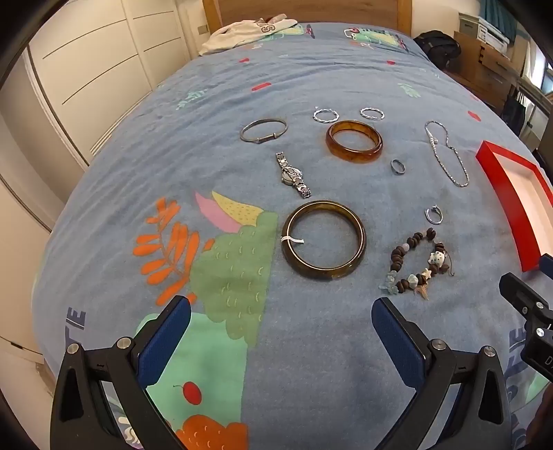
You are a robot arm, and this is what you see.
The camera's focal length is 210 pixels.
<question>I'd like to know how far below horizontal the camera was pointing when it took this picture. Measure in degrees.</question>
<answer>57</answer>
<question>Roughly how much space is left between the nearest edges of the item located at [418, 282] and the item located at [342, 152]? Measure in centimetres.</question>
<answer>10.4</answer>
